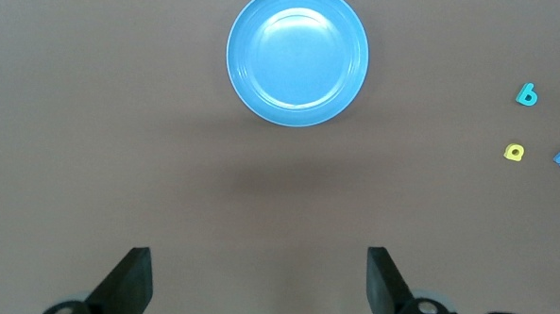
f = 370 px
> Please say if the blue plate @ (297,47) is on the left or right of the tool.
From what I can see, right.
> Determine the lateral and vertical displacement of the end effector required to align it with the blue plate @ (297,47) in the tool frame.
Move the gripper 1.2 in right and 5.1 in up.
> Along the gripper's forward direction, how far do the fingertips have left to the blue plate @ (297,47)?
The blue plate @ (297,47): 14.7 in.
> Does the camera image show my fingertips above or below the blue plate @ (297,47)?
In the camera image, the fingertips are below the blue plate @ (297,47).
